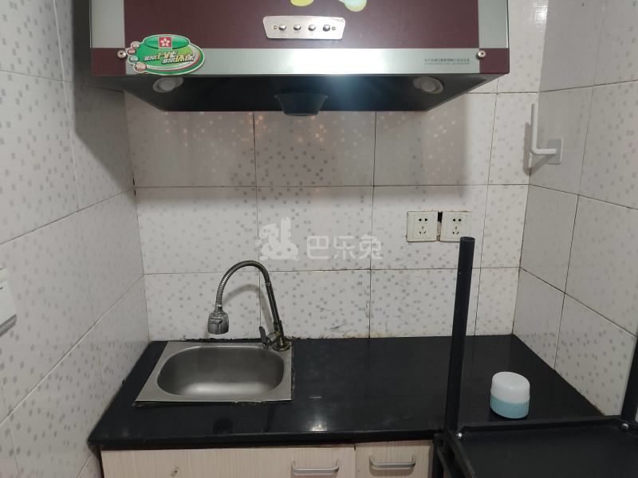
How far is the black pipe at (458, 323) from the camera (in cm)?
86.3
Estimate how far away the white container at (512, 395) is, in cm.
105.1
